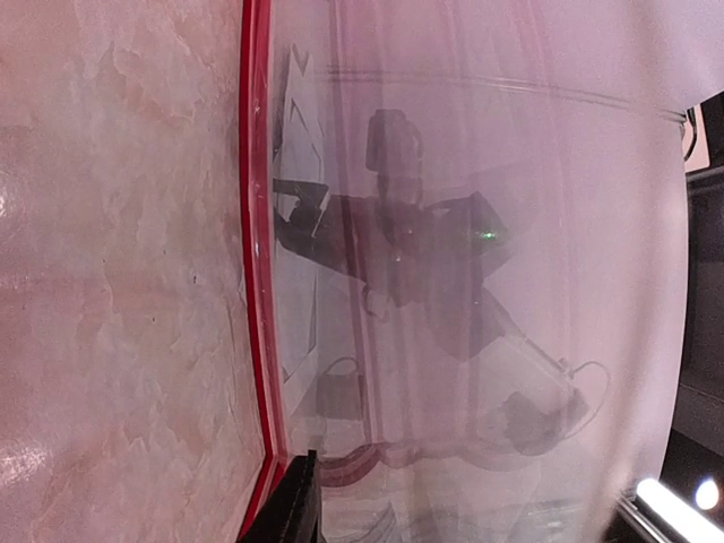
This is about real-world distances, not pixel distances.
Work out how far the point at [151, 519] is from the point at [242, 295]. Round it.
Around 0.18 meters
I need the actual distance from the point at [138, 274] to the point at [22, 324], not the on-screen one. Round it.
Around 0.07 meters
Report the depth value at the point at [242, 295]. Round it.
Around 0.29 meters
Please determine how far apart the point at [183, 279] and the point at [210, 227] are. Round it.
Around 0.04 meters
The point at [183, 279] vs the point at [138, 274]: is the first one nearer the camera?
No
Depth reading at the point at [22, 324]? Round it.
Around 0.08 meters
Depth of the point at [151, 519] from the viewer? Round it.
Around 0.14 meters
